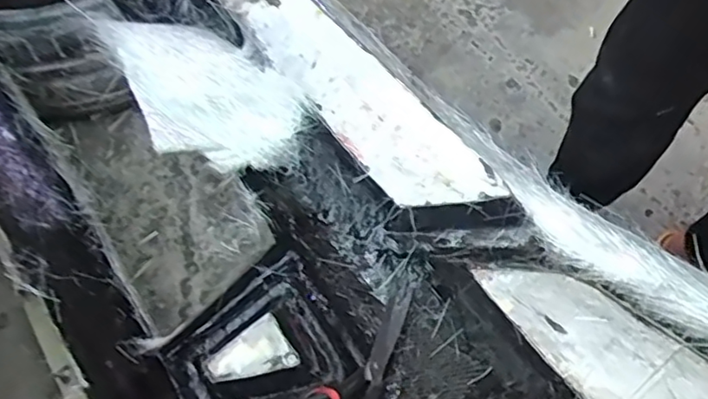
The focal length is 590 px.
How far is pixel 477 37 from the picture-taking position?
3.888 ft

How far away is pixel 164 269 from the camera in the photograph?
101.1 cm

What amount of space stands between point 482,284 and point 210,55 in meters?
0.480

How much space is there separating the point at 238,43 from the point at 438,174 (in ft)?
1.197

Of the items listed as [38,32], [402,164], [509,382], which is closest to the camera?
[509,382]

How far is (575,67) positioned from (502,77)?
151mm

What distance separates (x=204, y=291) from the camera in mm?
992

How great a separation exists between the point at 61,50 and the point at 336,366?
703 millimetres

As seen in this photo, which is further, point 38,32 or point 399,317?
point 38,32

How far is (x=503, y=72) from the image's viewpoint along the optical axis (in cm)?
114.4

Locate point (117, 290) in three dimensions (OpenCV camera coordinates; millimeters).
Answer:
(-293, 112, 747)

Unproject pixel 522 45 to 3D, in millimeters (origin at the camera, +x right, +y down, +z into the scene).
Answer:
(336, -306, 1169)

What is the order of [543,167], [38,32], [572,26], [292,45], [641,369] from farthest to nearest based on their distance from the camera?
[572,26] → [543,167] → [38,32] → [292,45] → [641,369]

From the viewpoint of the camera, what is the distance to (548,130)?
108.3 cm

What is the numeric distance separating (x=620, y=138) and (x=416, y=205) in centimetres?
24.6

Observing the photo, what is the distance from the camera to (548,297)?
0.552m

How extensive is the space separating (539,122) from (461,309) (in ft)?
1.835

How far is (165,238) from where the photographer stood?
103.7cm

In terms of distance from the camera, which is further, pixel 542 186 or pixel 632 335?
pixel 542 186

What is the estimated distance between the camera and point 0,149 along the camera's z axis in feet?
2.626

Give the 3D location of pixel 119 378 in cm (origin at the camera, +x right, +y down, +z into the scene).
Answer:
(-25.8, 19.7, 66.4)

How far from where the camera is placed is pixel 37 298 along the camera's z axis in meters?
0.644

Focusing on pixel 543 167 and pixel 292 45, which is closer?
pixel 292 45
